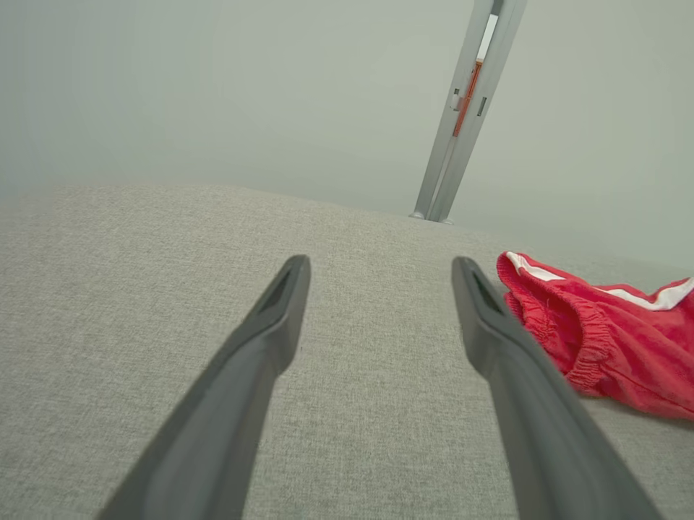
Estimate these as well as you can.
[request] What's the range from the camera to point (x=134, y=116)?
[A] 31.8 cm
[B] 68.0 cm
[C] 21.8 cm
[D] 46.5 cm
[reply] [B]
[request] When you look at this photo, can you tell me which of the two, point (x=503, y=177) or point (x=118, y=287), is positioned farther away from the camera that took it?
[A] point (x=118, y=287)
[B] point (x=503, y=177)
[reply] [B]
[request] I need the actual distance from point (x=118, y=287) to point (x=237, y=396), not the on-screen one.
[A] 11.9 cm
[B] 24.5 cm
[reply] [B]
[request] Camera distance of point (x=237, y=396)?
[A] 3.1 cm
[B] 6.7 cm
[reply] [B]
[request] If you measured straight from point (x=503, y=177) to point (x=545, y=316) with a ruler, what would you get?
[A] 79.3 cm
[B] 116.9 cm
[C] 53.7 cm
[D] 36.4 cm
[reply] [C]
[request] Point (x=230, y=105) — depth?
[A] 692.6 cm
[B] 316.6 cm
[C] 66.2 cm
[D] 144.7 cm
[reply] [C]
